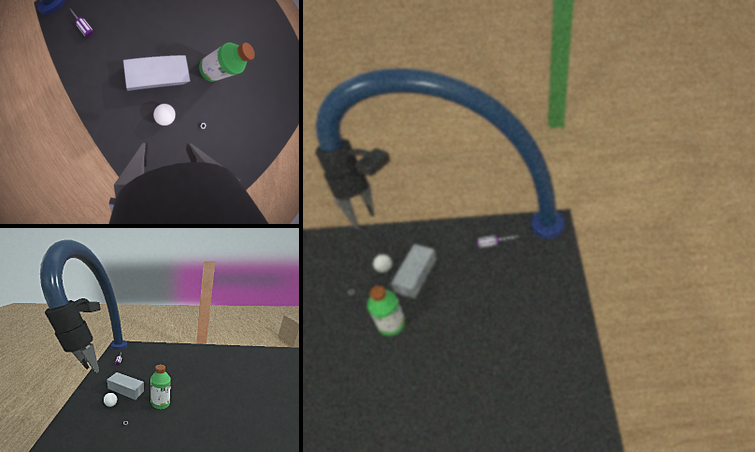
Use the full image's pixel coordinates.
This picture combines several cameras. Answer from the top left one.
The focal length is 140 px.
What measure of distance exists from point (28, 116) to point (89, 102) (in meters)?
1.129

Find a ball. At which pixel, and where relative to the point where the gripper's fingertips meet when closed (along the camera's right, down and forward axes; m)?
(164,114), offset (0.007, -0.036, 0.099)

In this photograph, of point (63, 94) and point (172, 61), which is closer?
point (172, 61)

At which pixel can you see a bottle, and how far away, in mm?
(226, 61), 215 mm

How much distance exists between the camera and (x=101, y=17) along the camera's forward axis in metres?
0.281

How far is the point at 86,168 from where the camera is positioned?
1014mm

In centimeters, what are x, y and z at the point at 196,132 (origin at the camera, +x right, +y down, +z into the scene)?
(10.7, 4.7, 31.5)

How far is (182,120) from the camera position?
31.0 centimetres

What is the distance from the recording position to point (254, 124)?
0.338 meters

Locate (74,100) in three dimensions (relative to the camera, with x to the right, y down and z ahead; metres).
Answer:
(-0.162, -0.025, 0.281)

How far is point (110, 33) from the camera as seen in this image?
0.285 m

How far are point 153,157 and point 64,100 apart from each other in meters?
0.970

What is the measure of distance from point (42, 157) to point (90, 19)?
1207 millimetres

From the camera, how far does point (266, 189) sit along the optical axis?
1.277 meters

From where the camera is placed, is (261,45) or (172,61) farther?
(261,45)

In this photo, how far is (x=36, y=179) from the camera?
3.123ft

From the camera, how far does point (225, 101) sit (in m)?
0.323

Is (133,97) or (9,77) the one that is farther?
(9,77)

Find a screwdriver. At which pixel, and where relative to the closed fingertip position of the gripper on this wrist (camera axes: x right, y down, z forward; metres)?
[83, 25], offset (-0.168, -0.232, 0.094)

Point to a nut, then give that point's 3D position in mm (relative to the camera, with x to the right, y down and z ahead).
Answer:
[201,125], at (116, 31, 308)

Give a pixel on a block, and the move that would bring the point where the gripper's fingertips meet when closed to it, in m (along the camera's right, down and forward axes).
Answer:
[156,72], offset (-0.008, -0.115, 0.097)

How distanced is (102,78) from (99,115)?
0.079 meters
